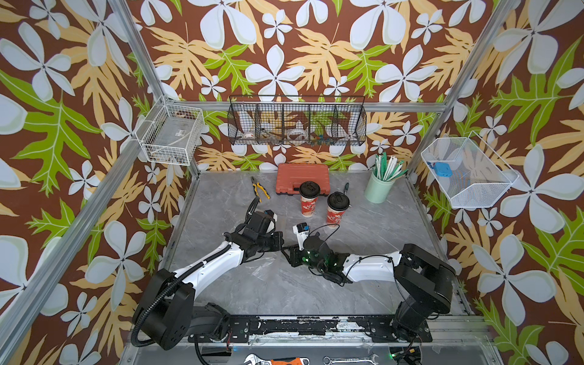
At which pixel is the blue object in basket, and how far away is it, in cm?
(441, 169), 87.2 cm
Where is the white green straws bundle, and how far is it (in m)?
(386, 167), 1.023 m
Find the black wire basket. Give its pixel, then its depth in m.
(258, 119), 0.982 m
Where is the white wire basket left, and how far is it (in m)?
(170, 134), 0.871 m
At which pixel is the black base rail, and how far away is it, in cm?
(252, 328), 76.2 cm
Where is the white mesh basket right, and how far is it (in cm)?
(479, 178), 79.3 cm
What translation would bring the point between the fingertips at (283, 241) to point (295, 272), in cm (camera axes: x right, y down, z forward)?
4.5, 12.6, 1.6
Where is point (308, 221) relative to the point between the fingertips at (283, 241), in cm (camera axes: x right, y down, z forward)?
10.9, -5.7, 17.3
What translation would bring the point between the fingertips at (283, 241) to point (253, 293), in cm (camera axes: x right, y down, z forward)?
-11.1, 18.8, -3.1
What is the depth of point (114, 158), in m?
0.689
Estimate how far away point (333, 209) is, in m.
0.877
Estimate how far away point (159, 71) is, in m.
0.855
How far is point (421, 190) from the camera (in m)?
1.171
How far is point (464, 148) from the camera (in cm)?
86.1
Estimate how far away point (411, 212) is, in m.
1.070
